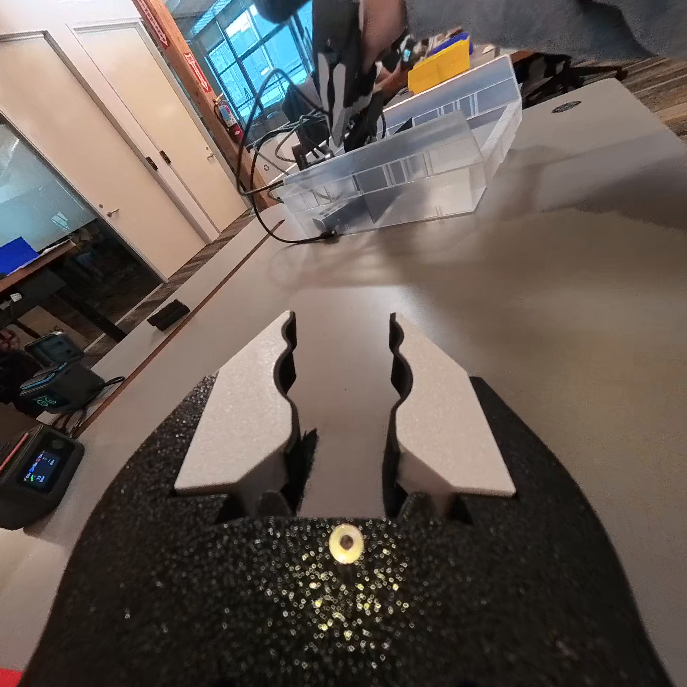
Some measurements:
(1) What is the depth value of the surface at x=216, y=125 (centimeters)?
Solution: I'd estimate 303.9 cm.
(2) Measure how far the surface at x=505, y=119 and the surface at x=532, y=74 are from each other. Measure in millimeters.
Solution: I'd say 3394 mm.
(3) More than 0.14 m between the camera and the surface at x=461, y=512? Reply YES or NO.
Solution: NO.
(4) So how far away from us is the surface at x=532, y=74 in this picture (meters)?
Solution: It's about 2.559 m away.
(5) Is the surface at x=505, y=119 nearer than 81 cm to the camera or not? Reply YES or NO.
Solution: YES.
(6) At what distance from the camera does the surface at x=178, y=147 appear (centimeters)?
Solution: Estimated at 401.2 cm.
